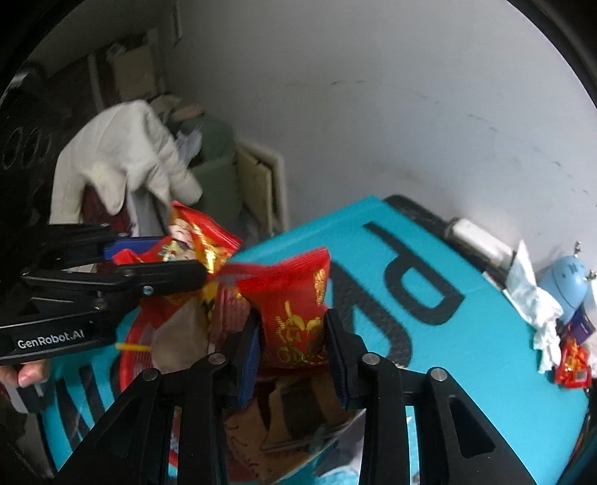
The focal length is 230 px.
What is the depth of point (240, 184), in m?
1.040
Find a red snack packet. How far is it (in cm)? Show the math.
Pixel: (287, 292)
Opposite edges: (280, 262), (316, 366)
Size in pixels = √((316 − 280)² + (366 − 262)²) = 110 px
Physical size ≈ 5.5 cm
Depth = focal length × physical size ÷ size in pixels = 230 × 5.5 ÷ 110 = 11.5 cm
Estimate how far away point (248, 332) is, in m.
0.094
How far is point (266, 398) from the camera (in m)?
0.113
